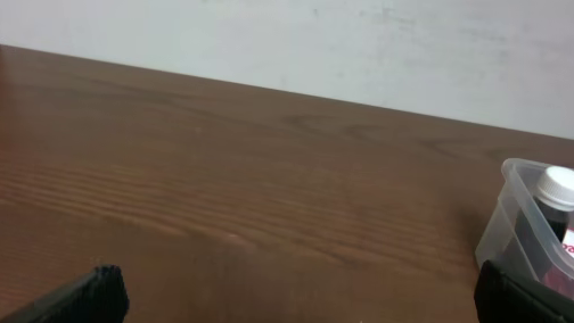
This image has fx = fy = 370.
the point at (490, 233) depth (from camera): 33 cm
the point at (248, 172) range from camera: 42 cm
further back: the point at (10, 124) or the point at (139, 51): the point at (139, 51)
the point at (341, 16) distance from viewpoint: 54 cm
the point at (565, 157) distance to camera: 54 cm
